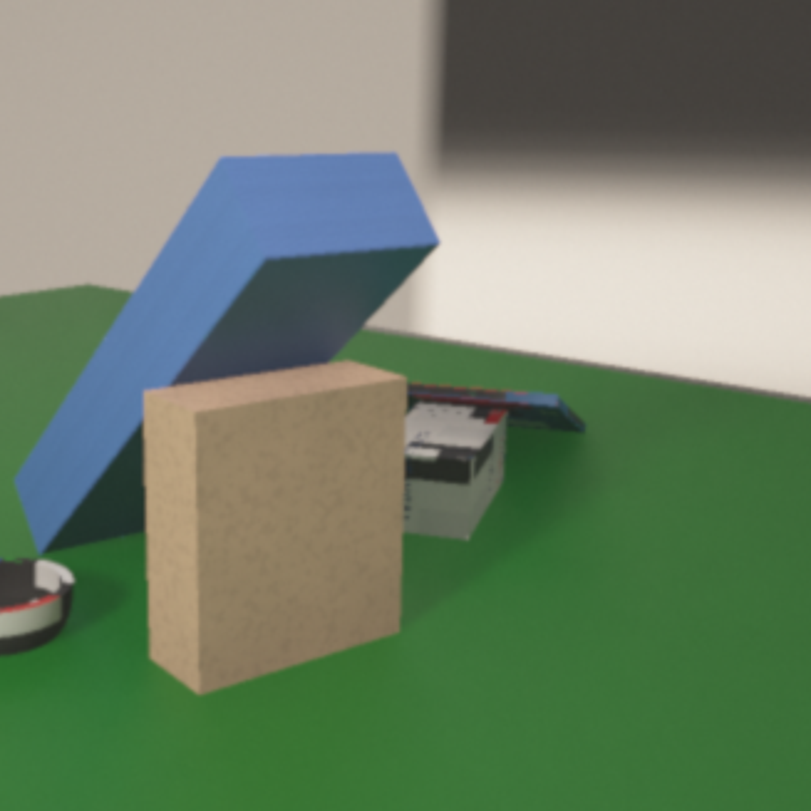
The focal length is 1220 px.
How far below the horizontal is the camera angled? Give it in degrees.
14°.
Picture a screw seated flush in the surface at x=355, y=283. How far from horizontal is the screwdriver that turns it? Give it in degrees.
50°.
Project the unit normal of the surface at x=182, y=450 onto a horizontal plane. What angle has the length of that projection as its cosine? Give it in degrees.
0°.
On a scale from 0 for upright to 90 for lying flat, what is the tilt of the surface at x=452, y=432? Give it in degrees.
90°.
